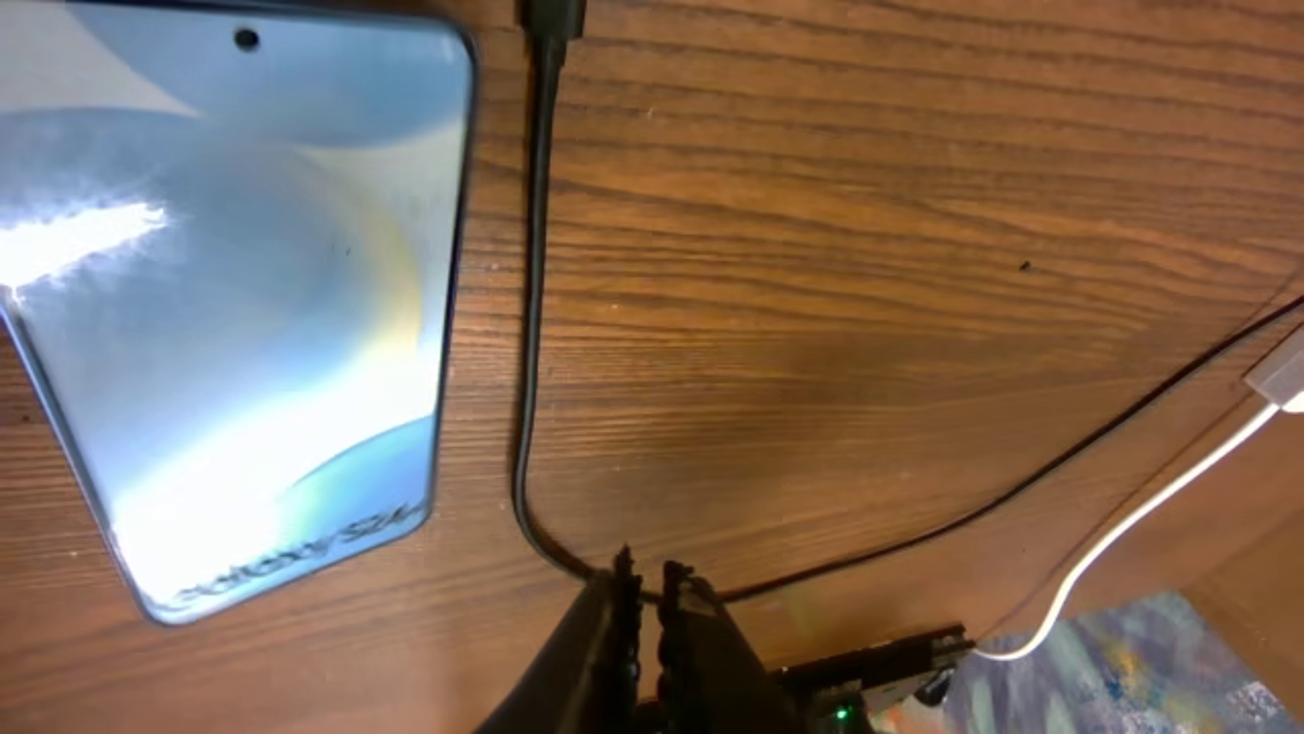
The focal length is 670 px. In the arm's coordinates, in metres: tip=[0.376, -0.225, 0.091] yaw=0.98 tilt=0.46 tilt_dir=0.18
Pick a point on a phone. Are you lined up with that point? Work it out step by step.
Phone: pixel (233, 139)
Where the gripper would land: (519, 237)
Offset right in the picture ≈ -0.047 m
Offset up in the picture ≈ 0.038 m
Picture right, in the arm's axes = (cos(yaw), sin(yaw)) = (cos(0.98), sin(0.98)) = (0.557, 0.830)
Picture up, in the arm's axes = (-sin(yaw), cos(yaw)) = (-0.830, 0.557)
Move = offset right × picture right + offset up × picture up = -0.047 × (0.557, 0.830) + 0.038 × (-0.830, 0.557) = (-0.058, -0.018) m
Target = tip + move = (0.376, -0.225) + (-0.058, -0.018) = (0.318, -0.243) m
Distance to move = √((-0.058)² + (-0.018)²) = 0.061 m
Lined up (within 0.02 m)? 0.061 ≥ 0.02, so no
